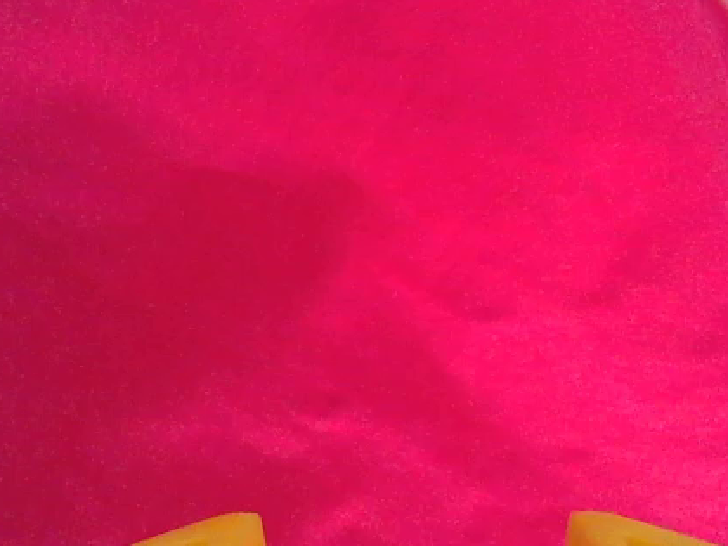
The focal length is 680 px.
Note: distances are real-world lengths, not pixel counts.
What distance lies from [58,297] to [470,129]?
10.4cm

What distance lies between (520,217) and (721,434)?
0.116m

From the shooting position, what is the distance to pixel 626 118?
187mm

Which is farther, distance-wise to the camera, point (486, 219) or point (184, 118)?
point (486, 219)

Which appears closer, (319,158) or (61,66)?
(61,66)

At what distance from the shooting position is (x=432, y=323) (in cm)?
18.0

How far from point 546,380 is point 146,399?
111mm

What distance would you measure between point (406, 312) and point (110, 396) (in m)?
0.073

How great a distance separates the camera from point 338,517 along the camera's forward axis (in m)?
0.175

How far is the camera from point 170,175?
0.149 m

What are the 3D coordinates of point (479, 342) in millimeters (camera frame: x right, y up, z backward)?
(32, -19, -186)

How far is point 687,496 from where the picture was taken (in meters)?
0.225

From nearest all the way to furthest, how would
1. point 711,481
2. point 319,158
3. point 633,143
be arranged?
point 319,158 → point 633,143 → point 711,481

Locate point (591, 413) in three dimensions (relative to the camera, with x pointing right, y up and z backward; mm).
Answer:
(71, -43, -205)

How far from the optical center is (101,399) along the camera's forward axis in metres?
0.149

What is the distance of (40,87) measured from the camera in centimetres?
13.6

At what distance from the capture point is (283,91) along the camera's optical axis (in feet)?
0.513

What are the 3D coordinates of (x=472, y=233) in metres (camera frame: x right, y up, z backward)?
(0.029, 0.010, -0.180)

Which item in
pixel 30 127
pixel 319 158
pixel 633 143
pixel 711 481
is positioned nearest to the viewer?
pixel 30 127

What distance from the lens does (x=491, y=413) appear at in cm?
19.1

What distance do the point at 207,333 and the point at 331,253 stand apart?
1.37 inches

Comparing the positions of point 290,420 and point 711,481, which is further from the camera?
point 711,481

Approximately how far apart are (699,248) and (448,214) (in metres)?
0.088
